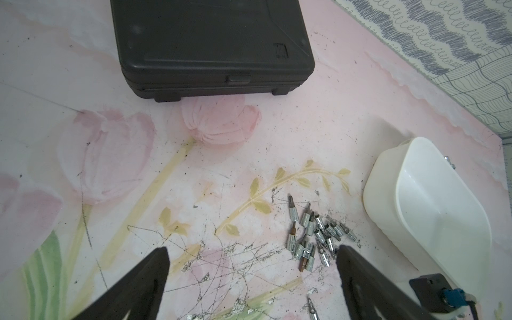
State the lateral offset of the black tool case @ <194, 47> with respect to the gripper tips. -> left by 5.9 cm
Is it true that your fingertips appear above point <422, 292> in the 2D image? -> yep
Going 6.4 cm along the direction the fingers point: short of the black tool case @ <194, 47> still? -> yep
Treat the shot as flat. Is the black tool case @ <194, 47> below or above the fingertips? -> above
